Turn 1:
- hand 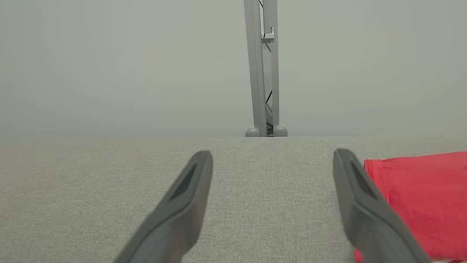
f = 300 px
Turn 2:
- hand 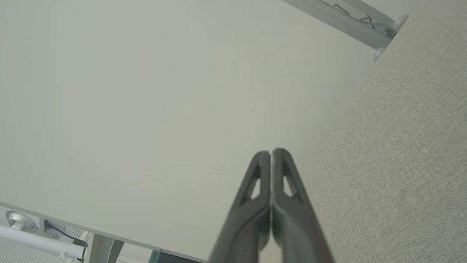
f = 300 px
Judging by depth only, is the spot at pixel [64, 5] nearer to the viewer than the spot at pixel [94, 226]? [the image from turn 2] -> Yes
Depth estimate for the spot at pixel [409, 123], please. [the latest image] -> The z-distance from the camera to the spot at pixel [409, 123] is 10.0 inches.
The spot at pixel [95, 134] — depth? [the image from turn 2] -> From the lens, the spot at pixel [95, 134] is about 35.4 inches away.
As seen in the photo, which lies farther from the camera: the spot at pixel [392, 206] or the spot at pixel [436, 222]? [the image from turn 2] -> Depth comparison of the spot at pixel [392, 206] and the spot at pixel [436, 222]: the farther is the spot at pixel [392, 206].
